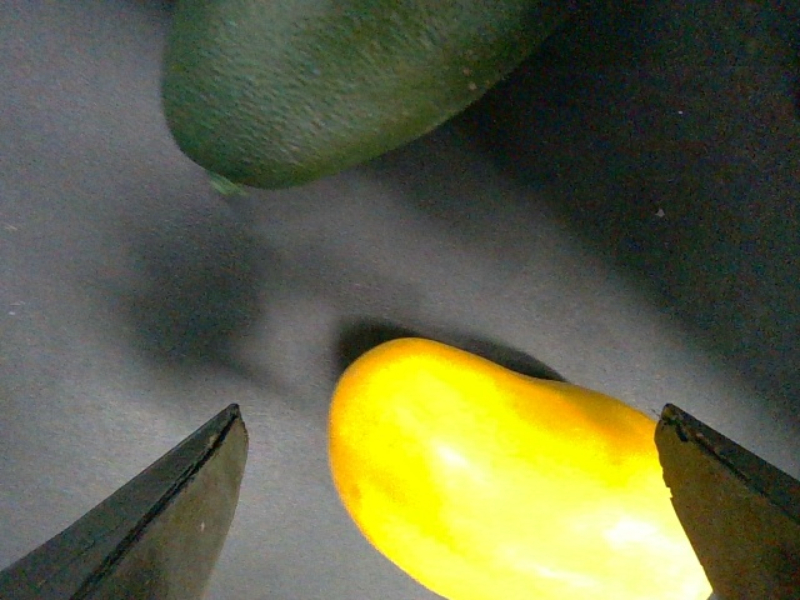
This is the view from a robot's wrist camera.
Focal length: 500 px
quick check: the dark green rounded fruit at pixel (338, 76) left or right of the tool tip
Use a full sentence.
To line up with the dark green rounded fruit at pixel (338, 76), the gripper must shift left.
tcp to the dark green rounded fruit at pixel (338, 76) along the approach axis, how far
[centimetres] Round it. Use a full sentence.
Along the tool axis, the dark green rounded fruit at pixel (338, 76) sits beyond the tool tip by 1cm.
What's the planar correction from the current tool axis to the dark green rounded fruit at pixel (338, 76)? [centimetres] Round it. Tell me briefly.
Shift 2cm to the left and 6cm up.
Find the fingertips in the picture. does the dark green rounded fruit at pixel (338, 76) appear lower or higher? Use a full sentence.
The dark green rounded fruit at pixel (338, 76) is higher in the picture.
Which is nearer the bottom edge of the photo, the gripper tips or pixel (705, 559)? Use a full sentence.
Pixel (705, 559) is nearer the bottom of the photo than the gripper tips.
